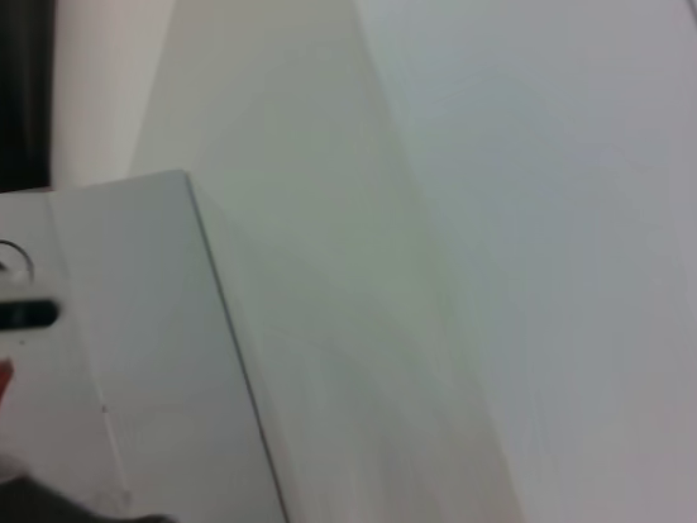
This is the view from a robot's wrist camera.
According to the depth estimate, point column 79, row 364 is 4.3 feet from the camera.
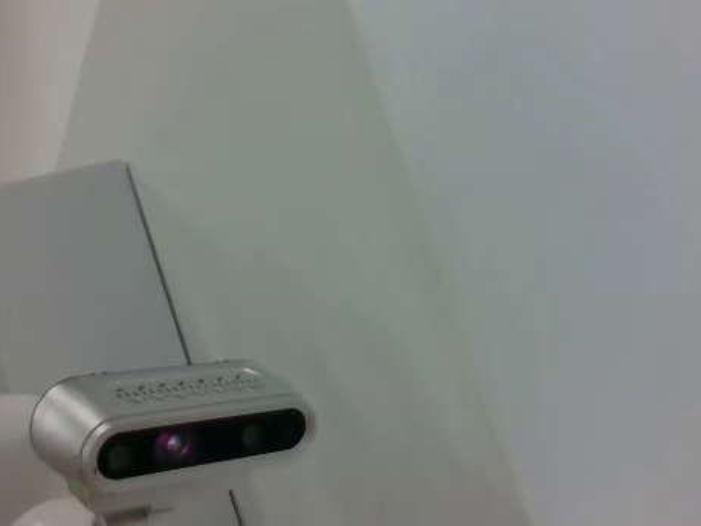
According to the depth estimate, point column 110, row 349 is 4.5 feet from the camera.
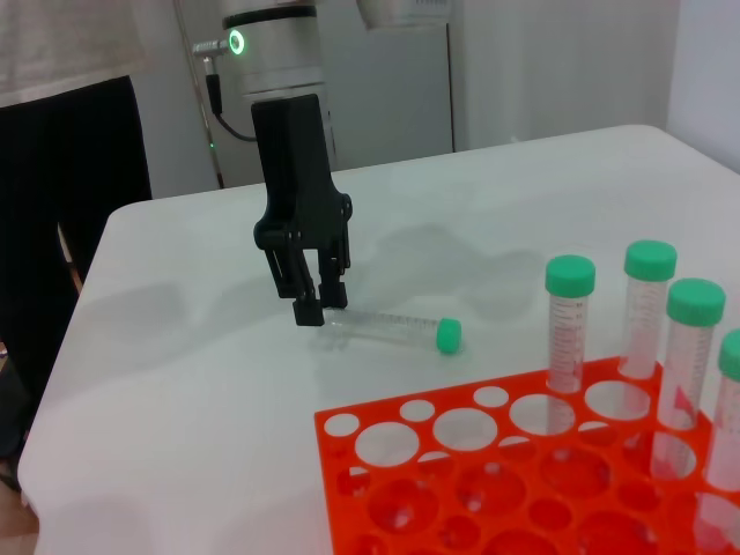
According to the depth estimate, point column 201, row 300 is 1.8 feet from the camera.
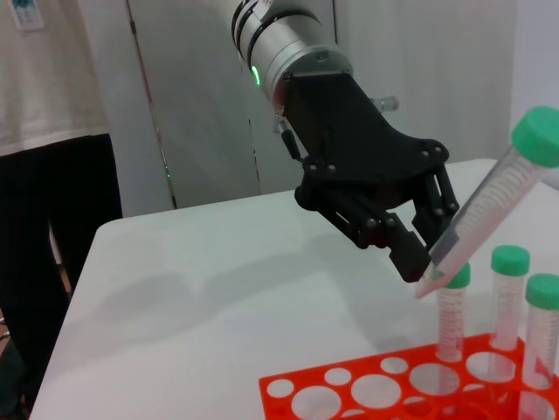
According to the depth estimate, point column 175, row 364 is 1.5 feet from the camera.
